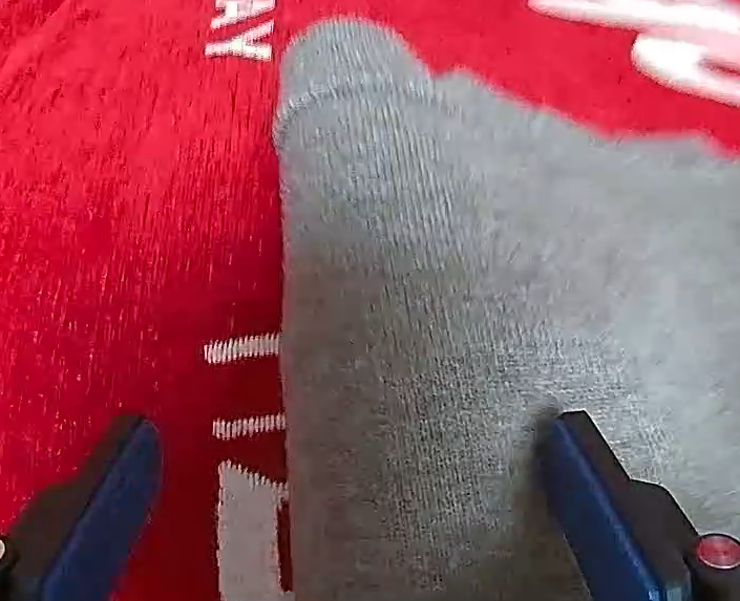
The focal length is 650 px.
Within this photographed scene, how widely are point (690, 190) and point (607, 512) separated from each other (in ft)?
0.431

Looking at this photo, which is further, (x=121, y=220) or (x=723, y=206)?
(x=121, y=220)

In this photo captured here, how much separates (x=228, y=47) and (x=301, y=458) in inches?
9.33

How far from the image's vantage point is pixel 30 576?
0.068 metres

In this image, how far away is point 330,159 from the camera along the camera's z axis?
0.555ft

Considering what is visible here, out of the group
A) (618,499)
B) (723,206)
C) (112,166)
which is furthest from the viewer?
(112,166)

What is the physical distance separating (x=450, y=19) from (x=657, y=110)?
12.0 centimetres

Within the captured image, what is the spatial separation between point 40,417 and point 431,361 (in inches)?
5.46

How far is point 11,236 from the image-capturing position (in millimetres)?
234

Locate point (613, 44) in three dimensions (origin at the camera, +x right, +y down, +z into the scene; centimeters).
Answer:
(13.6, -13.8, 31.9)

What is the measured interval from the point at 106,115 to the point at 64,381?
0.135 metres

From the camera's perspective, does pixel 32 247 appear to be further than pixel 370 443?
Yes

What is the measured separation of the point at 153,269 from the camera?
0.222 metres

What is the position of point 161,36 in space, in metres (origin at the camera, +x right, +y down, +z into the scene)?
(-0.112, -0.140, 0.313)

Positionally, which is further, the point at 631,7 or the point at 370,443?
the point at 631,7

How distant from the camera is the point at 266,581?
171 mm

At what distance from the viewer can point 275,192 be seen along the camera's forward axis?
237 millimetres

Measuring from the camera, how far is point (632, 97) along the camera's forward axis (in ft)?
0.945

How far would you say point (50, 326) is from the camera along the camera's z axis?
0.211m

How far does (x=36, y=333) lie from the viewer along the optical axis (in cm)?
21.0

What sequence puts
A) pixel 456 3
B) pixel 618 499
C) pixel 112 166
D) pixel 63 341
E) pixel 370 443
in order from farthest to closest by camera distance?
pixel 456 3 → pixel 112 166 → pixel 63 341 → pixel 370 443 → pixel 618 499

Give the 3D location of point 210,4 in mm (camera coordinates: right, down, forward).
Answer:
(-90, -166, 331)

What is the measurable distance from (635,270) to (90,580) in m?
0.141
